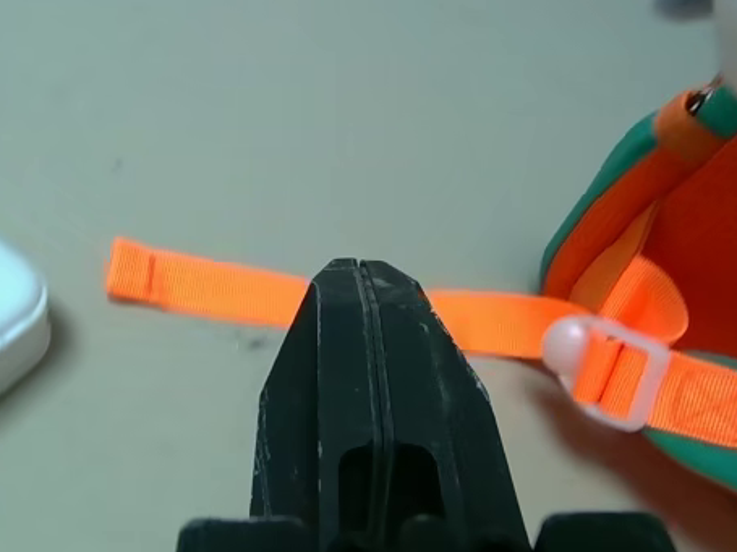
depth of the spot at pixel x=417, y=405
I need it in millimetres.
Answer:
About 85 millimetres from the camera.
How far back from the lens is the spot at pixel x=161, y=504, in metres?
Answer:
Depth: 0.183 metres.
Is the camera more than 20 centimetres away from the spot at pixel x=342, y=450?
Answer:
No.
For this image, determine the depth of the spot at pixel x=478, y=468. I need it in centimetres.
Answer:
I'd estimate 7.9 centimetres.
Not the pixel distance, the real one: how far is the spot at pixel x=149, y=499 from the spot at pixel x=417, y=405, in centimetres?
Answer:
About 12.9 centimetres.
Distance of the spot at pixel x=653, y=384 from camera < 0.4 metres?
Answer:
Yes.
